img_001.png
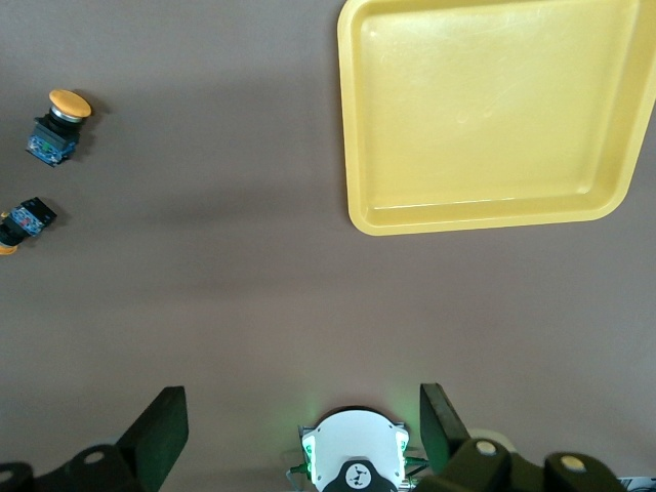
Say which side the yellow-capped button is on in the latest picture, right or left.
Left
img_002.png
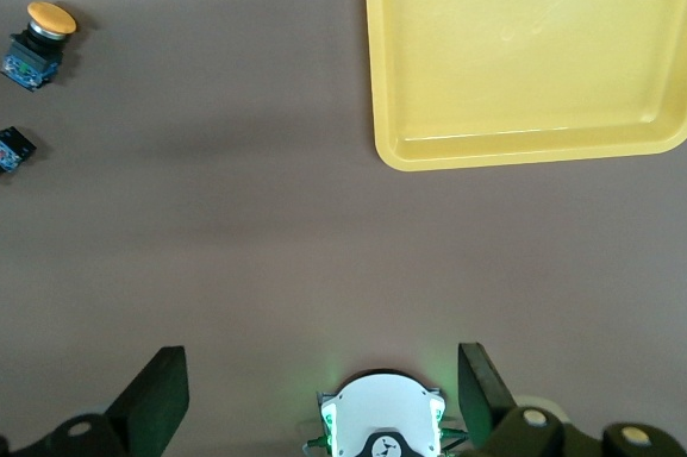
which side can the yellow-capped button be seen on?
Left
